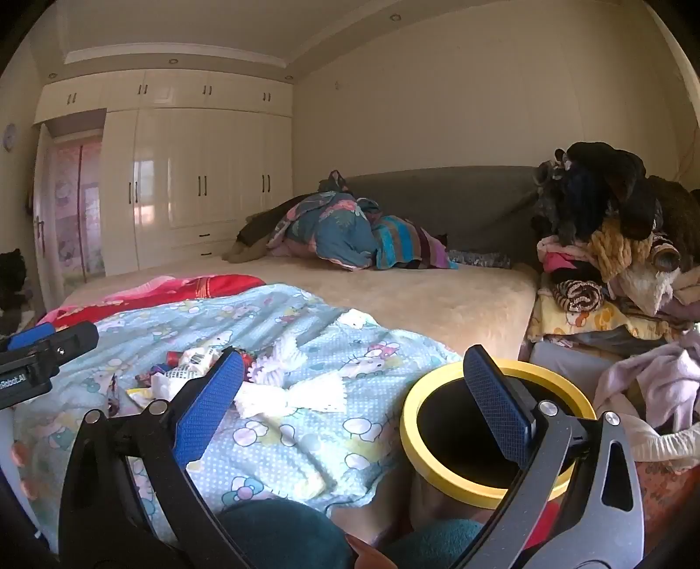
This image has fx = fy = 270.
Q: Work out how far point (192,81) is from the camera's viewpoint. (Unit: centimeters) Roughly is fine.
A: 205
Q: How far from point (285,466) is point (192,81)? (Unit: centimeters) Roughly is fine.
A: 350
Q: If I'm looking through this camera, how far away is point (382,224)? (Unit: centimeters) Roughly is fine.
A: 141
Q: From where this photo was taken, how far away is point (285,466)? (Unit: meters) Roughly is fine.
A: 0.24
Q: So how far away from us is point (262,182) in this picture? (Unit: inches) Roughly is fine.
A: 118
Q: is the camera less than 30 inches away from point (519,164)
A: nope
